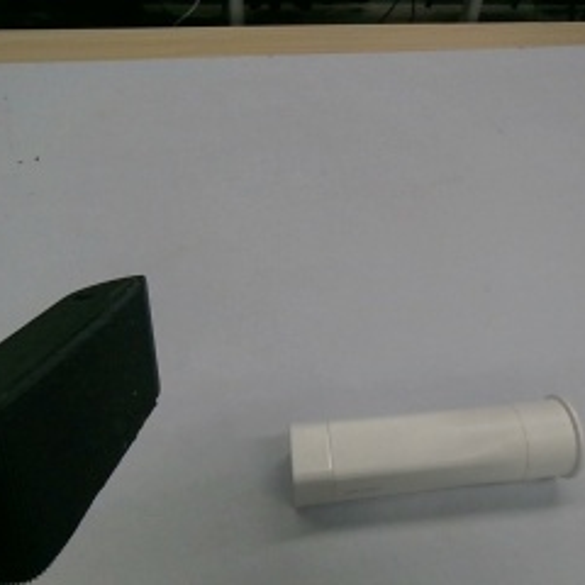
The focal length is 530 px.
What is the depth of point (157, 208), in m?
0.24
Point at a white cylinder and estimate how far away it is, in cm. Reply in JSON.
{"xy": [437, 449], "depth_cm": 15.8}
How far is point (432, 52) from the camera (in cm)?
39.4
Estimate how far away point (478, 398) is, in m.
0.20
